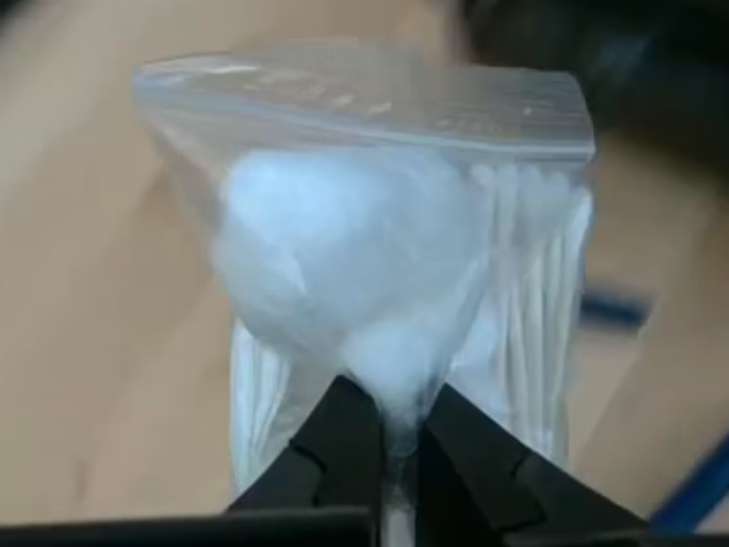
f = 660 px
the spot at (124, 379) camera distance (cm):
22.8
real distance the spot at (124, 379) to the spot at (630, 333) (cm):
17.5
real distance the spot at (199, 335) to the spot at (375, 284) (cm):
14.9
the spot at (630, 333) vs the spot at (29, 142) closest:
spot at (630, 333)
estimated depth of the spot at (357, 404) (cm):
9.0
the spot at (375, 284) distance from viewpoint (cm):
9.8
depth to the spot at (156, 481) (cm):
21.5
